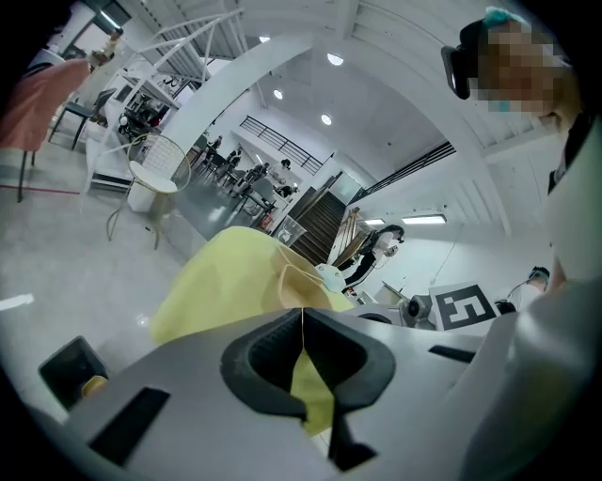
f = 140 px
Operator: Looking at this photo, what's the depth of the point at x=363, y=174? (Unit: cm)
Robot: 665.3cm
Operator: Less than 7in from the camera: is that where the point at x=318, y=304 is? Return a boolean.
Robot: false
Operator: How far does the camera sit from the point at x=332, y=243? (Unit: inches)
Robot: 153.6in
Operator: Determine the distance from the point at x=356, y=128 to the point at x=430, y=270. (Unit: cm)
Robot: 609.7cm
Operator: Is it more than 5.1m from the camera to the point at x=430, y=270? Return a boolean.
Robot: false
